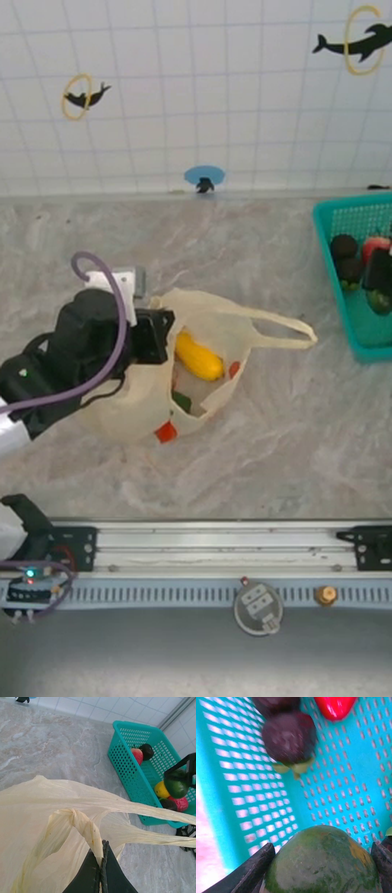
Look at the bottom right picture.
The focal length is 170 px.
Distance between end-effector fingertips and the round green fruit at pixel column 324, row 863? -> around 2.4 cm
